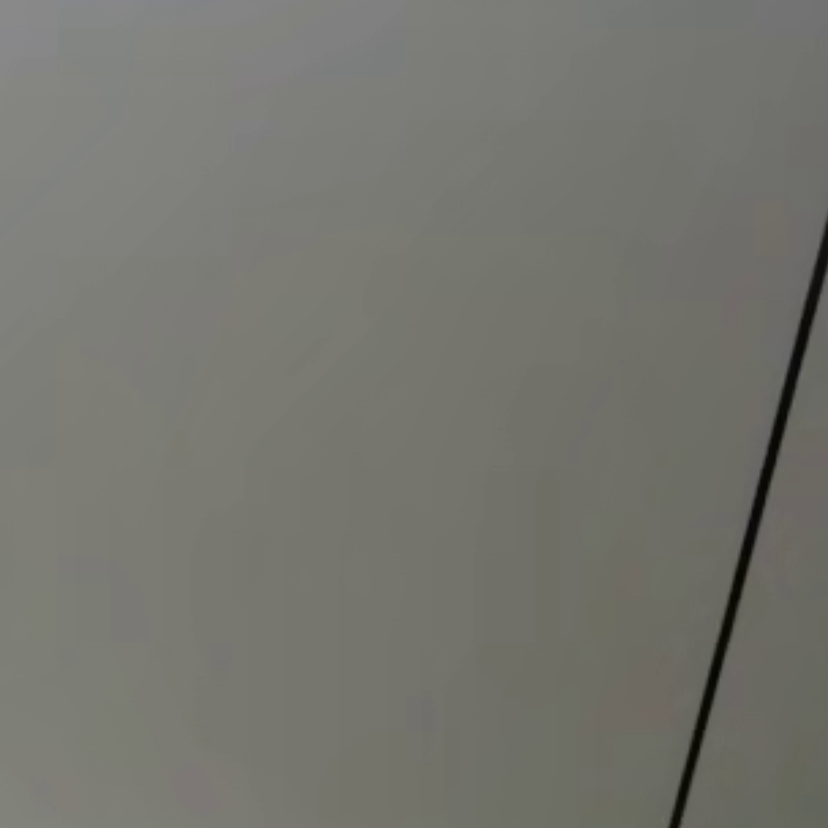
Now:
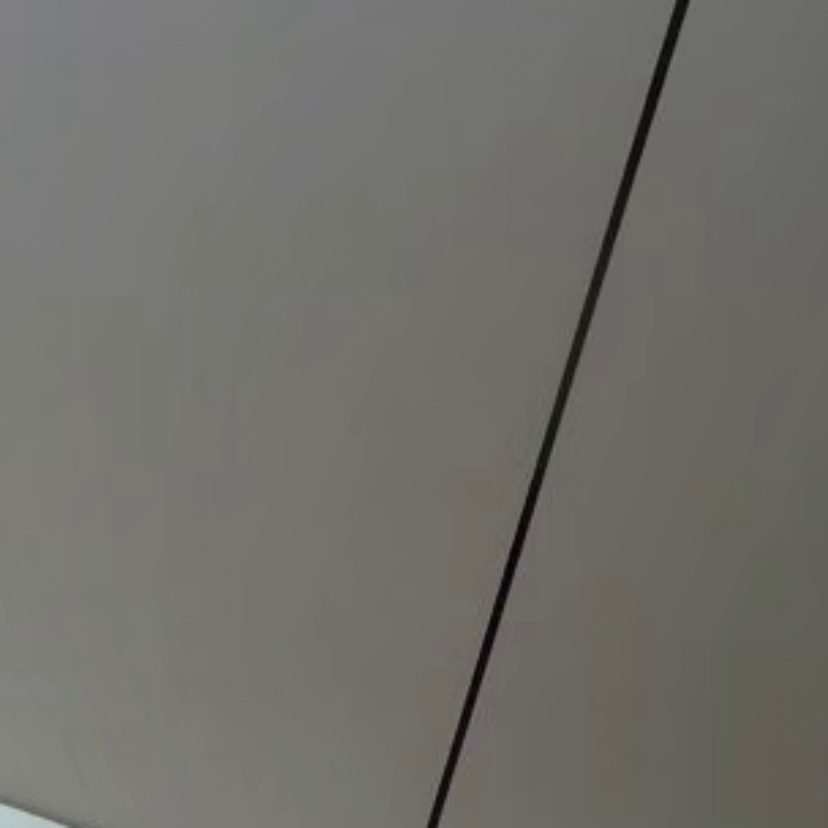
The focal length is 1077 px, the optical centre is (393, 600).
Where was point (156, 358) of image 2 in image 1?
[329, 594]
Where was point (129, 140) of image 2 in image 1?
[294, 379]
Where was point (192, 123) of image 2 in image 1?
[359, 358]
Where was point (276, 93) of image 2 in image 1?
[447, 323]
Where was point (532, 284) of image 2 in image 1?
[739, 495]
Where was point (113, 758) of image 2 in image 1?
out of view
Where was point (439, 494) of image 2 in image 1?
[647, 720]
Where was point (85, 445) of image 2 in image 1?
[256, 686]
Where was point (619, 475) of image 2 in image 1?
out of view
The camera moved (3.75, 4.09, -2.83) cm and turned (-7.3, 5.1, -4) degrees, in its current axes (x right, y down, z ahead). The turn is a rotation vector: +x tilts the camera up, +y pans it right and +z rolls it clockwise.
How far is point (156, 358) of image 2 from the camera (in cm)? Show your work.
In image 1: (329, 594)
Lens distortion: small
With the camera's turn undone = (329, 594) rotated by (7.3, -5.1, 4) degrees = (236, 447)
Parallax in y = 447 - 358 = 89 px
Pixels from centre = 447 - 600 = -153 px
Depth = (focal length × move down - pixels from centre × move ahead) / parallax = (1077 × 4.09 - (-153) × (-2.83)) / 89 = (4404.93 - 432.99) / 89 = 3971.94 / 89 = 44.6 cm
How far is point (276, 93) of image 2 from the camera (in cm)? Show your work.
In image 1: (447, 323)
Lens distortion: small
With the camera's turn undone = (447, 323) rotated by (7.3, -5.1, 4) degrees = (376, 173)
Parallax in x = 376 - 276 = 100 px
Pixels from centre = 376 - 393 = -17 px
Depth = (focal length × move right - pixels from centre × move ahead) / parallax = (1077 × 3.75 - (-17) × (-2.83)) / 100 = (4038.75 - 48.11) / 100 = 3990.64 / 100 = 39.9 cm
